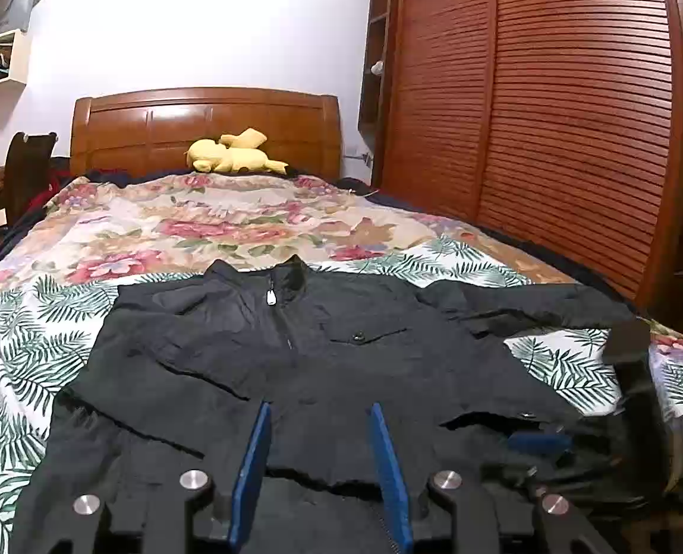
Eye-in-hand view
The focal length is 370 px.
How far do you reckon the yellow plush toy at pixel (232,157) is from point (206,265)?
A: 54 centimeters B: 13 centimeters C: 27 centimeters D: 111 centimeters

D

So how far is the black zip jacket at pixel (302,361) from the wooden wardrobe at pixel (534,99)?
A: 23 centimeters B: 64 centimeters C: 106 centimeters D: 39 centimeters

C

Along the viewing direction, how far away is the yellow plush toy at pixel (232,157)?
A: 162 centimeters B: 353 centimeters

A

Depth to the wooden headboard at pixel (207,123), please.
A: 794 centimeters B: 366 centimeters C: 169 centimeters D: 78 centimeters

C

